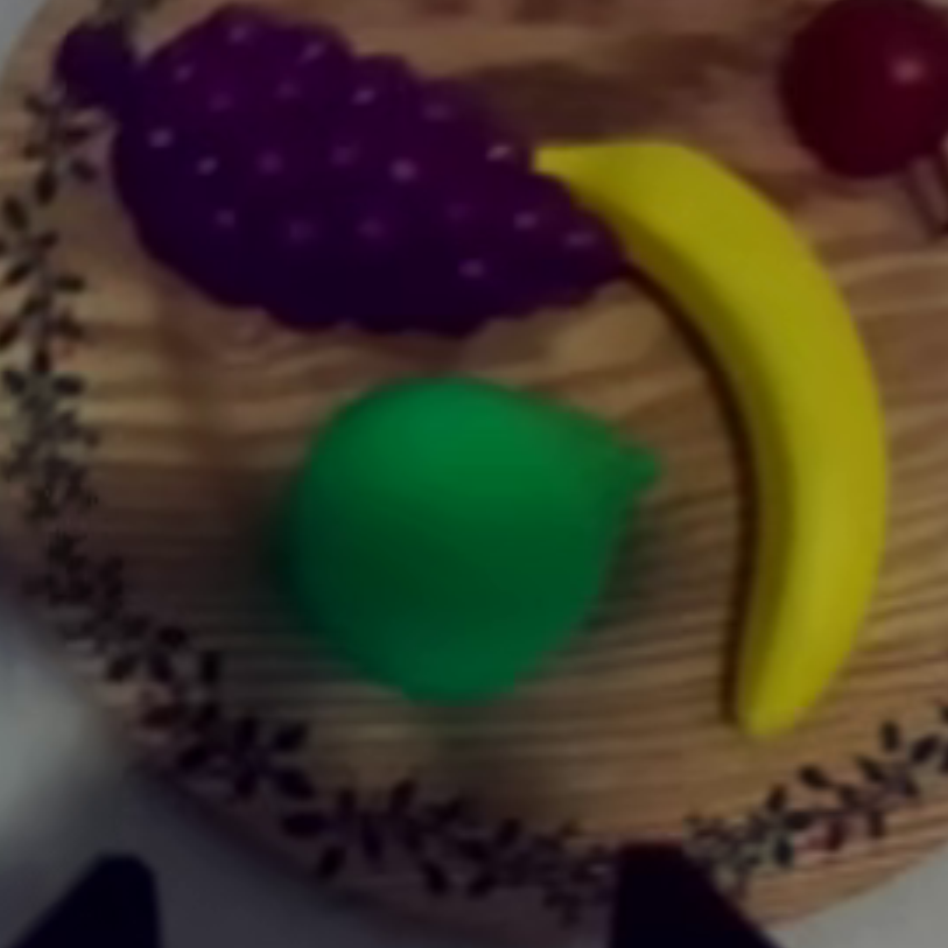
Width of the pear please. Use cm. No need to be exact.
6
